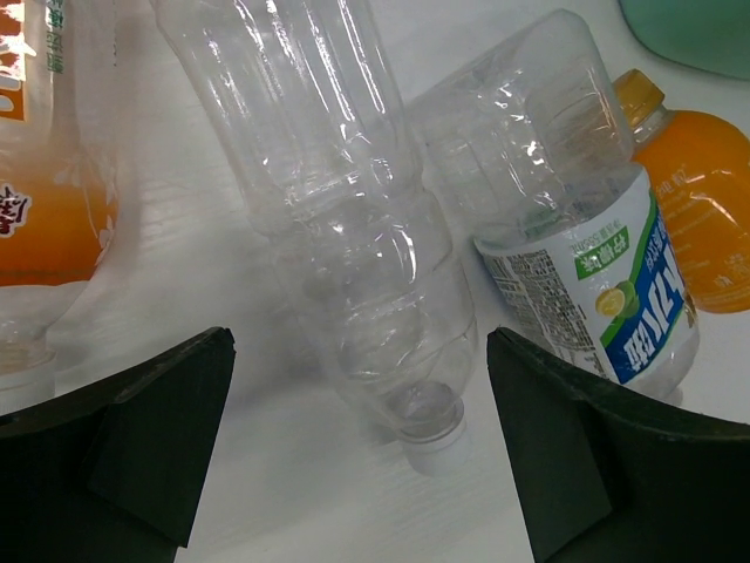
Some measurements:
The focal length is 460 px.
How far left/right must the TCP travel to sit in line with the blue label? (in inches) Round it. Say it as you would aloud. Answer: Right four inches
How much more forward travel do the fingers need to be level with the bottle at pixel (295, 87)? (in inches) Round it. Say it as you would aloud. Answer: Four inches
